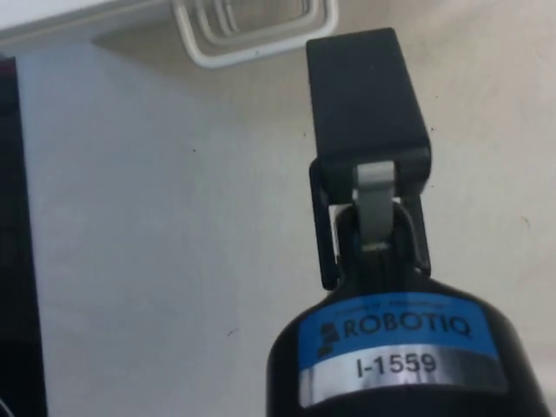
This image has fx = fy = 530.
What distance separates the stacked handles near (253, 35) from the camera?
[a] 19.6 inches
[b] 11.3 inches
[a]

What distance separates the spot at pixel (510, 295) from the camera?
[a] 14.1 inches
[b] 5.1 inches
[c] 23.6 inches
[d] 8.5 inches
[c]

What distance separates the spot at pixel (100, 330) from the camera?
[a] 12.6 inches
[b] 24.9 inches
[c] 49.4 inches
[b]

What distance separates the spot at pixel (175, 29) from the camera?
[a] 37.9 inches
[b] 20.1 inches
[b]

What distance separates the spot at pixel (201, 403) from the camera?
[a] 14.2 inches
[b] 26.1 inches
[b]

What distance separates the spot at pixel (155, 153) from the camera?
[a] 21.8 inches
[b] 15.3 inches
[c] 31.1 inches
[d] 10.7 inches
[a]

